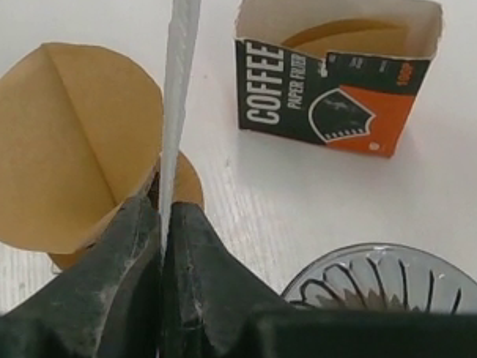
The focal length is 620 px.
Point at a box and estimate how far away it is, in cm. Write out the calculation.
Pixel: (331, 62)
Edge pixels: (236, 54), (422, 80)
Size in pixels = sqrt((422 - 236)^2 + (80 - 54)^2) = 188 px
Real size ≈ 12.9 cm
Distance = focal length * real size / size in pixels = 620 * 12.9 / 188 = 42.5 cm
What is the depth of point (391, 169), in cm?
51.5
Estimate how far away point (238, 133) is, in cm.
54.4
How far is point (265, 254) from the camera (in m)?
0.490
